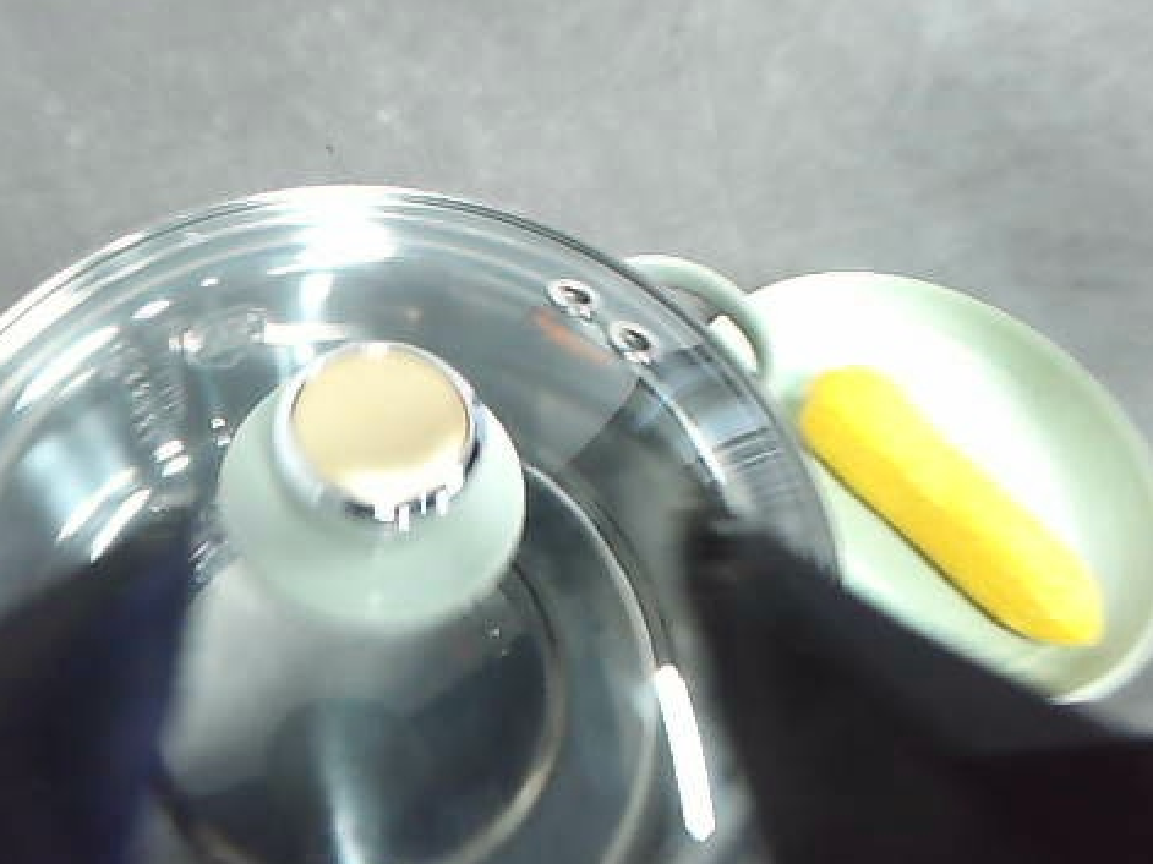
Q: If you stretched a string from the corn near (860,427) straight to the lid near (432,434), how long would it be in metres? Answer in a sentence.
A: I get 0.262 metres.
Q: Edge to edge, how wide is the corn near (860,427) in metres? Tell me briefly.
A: 0.037 metres
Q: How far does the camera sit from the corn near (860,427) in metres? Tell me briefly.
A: 0.435 metres, roughly.
